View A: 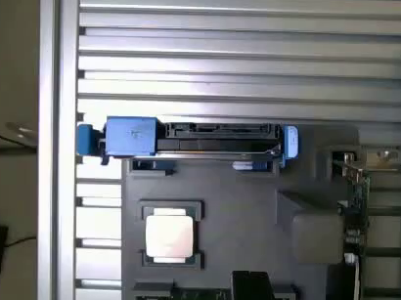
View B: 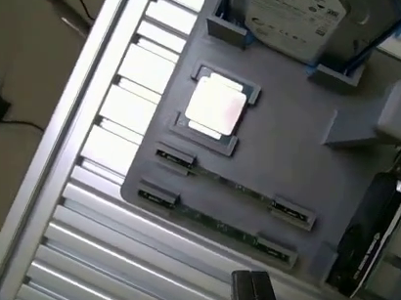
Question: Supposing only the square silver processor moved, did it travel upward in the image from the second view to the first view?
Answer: No.

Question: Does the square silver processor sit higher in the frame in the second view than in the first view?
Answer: Yes.

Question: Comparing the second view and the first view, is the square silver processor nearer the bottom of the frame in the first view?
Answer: Yes.

